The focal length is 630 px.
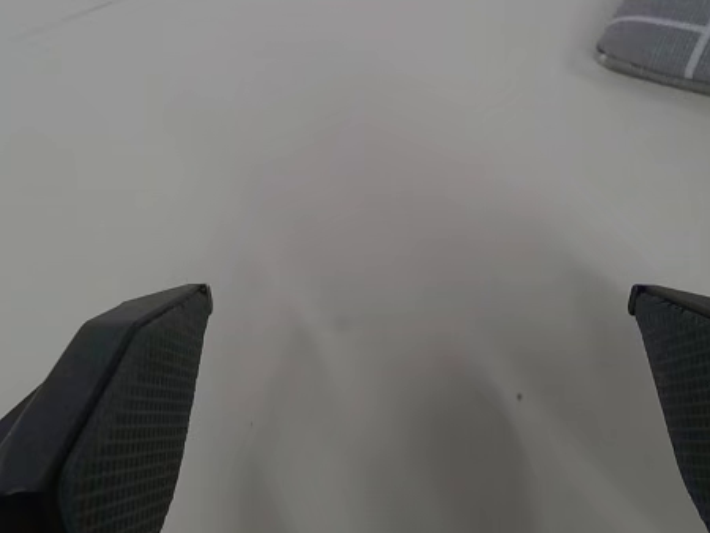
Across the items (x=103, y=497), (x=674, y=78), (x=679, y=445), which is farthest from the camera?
(x=674, y=78)

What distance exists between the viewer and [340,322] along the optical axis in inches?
5.55

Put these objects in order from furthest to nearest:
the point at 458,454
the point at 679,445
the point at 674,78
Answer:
the point at 674,78 → the point at 458,454 → the point at 679,445

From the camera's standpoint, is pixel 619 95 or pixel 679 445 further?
pixel 619 95

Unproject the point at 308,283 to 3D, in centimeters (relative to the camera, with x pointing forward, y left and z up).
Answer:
(14.9, 1.1, -0.4)

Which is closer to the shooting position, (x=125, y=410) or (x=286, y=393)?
(x=125, y=410)

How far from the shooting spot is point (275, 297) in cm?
14.8

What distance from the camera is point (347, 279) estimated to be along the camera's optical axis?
0.15m

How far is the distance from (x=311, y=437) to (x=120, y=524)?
0.06 m

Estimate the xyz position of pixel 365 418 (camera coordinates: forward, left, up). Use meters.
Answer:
(0.127, -0.002, -0.031)

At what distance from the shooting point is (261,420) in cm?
13.0

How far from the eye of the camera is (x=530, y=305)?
134 millimetres

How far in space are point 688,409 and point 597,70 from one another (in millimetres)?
121

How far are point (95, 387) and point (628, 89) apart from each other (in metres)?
0.16

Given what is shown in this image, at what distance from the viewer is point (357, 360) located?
0.14 m

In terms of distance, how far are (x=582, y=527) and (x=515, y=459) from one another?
0.02 metres

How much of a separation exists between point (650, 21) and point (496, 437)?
0.413 feet

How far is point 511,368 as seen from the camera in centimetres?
12.7

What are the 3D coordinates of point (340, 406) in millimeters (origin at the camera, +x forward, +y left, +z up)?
(129, 3, -29)

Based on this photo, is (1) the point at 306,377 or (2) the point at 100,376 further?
(1) the point at 306,377

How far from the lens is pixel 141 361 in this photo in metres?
0.07

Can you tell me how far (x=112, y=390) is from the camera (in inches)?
2.62
